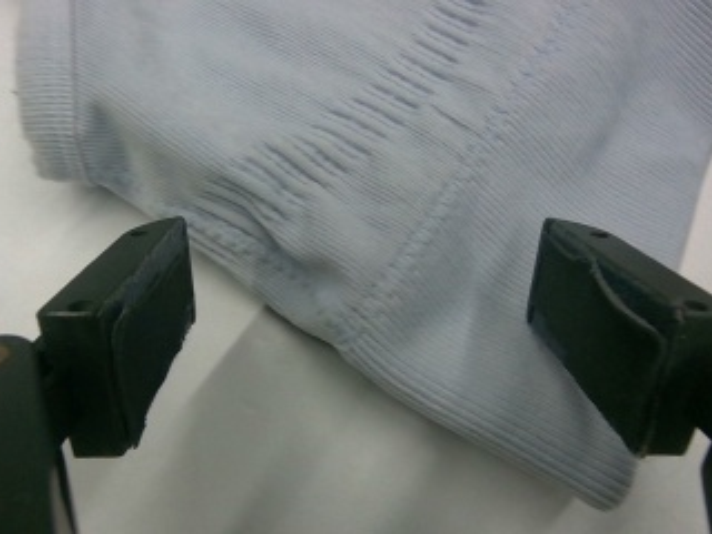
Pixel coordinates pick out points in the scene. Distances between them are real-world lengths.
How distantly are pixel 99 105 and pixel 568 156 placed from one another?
4.17 inches

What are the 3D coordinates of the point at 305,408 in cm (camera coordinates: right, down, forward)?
(-1.1, 3.1, 10.5)

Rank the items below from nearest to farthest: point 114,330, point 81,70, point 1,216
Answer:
point 114,330, point 81,70, point 1,216

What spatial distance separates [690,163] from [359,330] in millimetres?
108

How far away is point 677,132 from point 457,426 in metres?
0.10

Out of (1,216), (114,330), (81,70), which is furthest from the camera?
(1,216)

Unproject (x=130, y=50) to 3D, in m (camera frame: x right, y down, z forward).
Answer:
(-0.047, -0.045, 0.098)

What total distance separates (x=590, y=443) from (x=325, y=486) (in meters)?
0.05

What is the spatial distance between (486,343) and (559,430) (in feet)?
0.07

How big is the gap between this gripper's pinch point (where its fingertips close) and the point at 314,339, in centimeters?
2.3

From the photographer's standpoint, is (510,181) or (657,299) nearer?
(657,299)

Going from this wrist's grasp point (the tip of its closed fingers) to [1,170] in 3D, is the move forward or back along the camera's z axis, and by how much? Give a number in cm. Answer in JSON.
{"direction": "forward", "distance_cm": 2.4}

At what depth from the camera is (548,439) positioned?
0.320 feet

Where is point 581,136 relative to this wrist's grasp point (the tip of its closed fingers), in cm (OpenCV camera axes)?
(5.7, -2.7, 1.3)

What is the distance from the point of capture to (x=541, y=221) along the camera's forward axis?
0.11 metres

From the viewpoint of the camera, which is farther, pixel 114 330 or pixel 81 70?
pixel 81 70

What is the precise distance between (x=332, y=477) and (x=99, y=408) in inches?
2.00

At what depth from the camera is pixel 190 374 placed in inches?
4.23

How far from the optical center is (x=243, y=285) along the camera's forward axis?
111 millimetres

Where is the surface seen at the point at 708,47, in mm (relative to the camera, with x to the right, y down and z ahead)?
(97, -60, 138)

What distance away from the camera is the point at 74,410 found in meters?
0.07

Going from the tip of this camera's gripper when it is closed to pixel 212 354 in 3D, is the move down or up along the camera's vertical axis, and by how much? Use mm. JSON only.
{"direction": "down", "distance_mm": 25}

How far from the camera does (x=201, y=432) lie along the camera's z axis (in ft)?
0.33

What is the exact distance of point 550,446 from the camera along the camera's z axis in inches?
3.88

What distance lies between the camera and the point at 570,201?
0.382ft

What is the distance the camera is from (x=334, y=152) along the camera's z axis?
99 mm

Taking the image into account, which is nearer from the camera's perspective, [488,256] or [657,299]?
[657,299]
